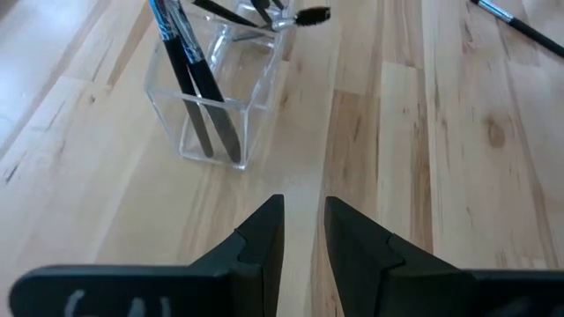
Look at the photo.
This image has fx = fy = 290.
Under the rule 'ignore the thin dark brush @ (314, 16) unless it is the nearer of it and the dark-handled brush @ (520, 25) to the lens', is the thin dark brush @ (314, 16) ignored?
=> no
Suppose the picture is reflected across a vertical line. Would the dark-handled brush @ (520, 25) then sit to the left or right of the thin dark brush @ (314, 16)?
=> left
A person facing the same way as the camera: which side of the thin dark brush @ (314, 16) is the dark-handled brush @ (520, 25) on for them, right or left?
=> right
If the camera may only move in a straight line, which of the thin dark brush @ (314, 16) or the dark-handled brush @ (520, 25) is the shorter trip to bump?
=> the thin dark brush
